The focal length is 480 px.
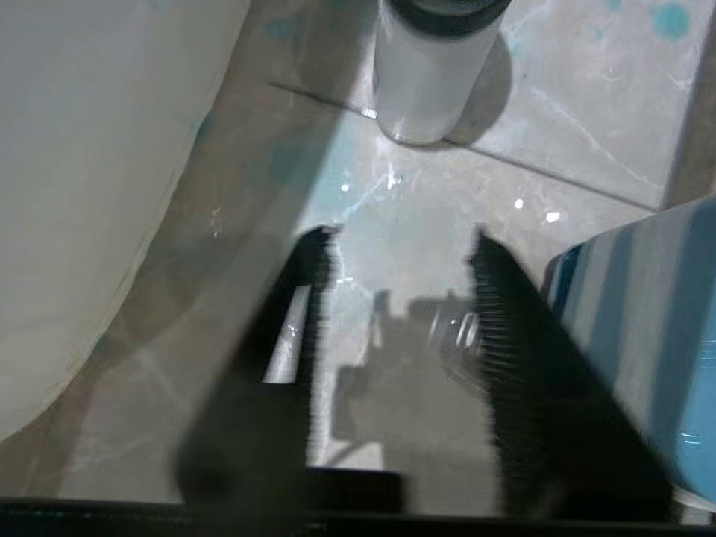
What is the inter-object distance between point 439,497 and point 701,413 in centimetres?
21.2

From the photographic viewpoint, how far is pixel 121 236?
0.310m

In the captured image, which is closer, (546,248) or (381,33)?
(381,33)

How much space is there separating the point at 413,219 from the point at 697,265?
0.640 ft

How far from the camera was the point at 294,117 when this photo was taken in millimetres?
344

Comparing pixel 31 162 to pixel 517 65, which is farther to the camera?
pixel 517 65

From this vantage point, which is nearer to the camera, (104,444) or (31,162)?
(31,162)

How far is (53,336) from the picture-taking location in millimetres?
293

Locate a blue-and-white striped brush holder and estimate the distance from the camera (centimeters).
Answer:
[696,336], 14.8 centimeters

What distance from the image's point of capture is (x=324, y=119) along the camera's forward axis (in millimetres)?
343

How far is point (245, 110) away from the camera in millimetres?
346

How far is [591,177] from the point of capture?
0.332m

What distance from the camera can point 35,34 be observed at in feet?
0.659

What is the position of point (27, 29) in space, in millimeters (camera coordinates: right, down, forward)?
(-139, -100, 197)

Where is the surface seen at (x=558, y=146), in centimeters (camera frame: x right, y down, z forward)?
(14.0, -8.6, 33.5)

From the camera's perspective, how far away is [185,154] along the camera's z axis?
343mm

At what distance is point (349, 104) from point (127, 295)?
21.1 centimetres

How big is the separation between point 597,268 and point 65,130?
27.5 cm
